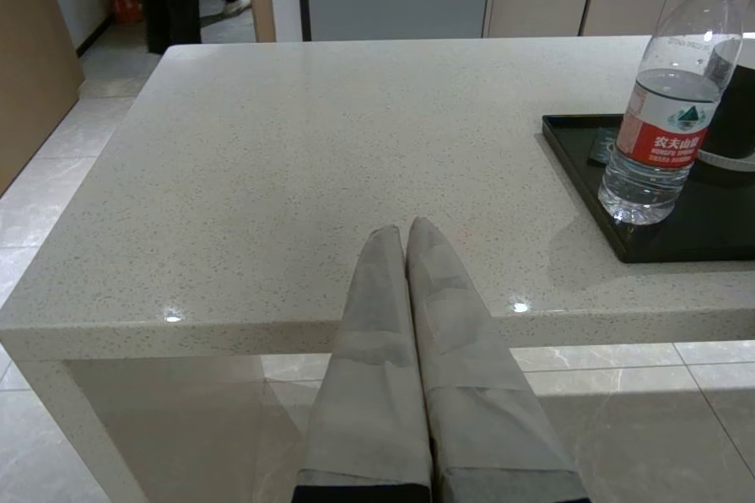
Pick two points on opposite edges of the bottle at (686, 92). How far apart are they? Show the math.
True size ≈ 6.2 cm
Opposite edges: (637, 76), (717, 103)
Apparent size = √((717 - 637)² + (103 - 76)²) = 84 px
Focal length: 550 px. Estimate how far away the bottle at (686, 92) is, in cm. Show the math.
Depth = focal length × true size / apparent size = 550 × 6.2 / 84 = 40.6 cm
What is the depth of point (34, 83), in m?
2.576
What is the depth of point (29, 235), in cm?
202.7
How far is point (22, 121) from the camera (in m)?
2.453
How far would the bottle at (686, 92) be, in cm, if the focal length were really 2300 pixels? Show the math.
Depth = focal length × true size / apparent size = 2300 × 6.2 / 84 = 169.8 cm
